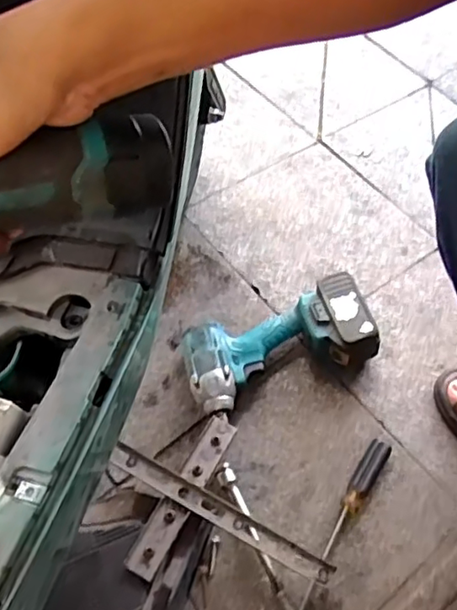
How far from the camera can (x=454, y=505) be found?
0.700 meters

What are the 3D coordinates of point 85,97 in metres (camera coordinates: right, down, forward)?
(-0.069, -0.101, 0.294)

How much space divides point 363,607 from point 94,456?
34.1 centimetres

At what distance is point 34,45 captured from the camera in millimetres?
265

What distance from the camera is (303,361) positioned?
815mm

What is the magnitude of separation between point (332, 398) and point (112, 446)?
28.2cm

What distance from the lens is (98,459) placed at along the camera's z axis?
700 millimetres

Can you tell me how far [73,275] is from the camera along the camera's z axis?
0.505 metres

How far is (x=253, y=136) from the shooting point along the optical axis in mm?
1047

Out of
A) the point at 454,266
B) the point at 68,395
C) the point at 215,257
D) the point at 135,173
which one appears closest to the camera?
the point at 135,173

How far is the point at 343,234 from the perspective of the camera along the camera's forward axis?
3.062 ft

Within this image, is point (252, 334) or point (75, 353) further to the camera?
point (252, 334)

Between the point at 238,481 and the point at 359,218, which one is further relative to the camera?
the point at 359,218

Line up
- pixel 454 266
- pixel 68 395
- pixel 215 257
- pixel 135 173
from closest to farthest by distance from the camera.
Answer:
pixel 135 173 → pixel 68 395 → pixel 454 266 → pixel 215 257

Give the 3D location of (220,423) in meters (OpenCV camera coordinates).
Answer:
(-0.008, 0.142, 0.734)

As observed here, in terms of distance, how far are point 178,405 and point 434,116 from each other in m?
0.749

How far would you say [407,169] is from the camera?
3.343 ft

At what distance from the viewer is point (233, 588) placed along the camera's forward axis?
0.690m

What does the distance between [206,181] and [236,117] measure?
0.165 meters

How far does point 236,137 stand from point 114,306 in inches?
25.30

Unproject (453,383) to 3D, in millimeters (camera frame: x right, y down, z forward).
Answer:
(291, 102, 752)

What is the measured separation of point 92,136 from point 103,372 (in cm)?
20.8

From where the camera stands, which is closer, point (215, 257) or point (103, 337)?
point (103, 337)
